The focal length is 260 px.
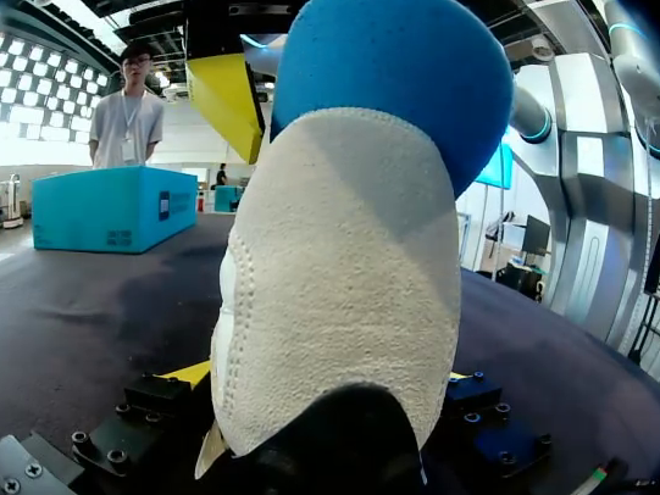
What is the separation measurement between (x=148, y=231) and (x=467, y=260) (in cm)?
346.5

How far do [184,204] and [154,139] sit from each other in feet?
2.781

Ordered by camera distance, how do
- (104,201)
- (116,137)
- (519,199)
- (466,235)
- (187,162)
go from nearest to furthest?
(104,201) < (116,137) < (519,199) < (466,235) < (187,162)

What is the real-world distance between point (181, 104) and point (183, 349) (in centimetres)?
712.2

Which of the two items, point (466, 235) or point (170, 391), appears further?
point (466, 235)

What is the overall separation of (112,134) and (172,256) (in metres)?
1.104

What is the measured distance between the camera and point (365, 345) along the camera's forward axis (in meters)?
0.049

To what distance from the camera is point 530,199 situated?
2263 millimetres

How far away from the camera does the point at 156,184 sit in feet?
1.193

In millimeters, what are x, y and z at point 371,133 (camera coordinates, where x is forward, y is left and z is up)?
(56, -10, 27)

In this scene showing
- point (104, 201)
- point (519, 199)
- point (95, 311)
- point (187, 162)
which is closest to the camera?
point (95, 311)

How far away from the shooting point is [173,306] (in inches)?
7.83

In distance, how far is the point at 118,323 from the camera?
14.8cm

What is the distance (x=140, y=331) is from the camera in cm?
15.0

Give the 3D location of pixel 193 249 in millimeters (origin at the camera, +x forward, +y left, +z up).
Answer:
(395, 231, 0)

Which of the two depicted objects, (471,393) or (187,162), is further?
(187,162)

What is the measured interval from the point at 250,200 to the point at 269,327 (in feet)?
0.092

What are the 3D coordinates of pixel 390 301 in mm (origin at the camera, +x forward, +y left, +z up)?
(51, -13, -11)

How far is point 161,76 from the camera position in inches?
163.67

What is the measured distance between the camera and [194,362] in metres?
0.135

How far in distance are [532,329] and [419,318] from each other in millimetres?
311

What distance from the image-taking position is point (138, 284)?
22.5 centimetres

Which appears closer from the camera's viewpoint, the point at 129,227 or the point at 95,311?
the point at 95,311
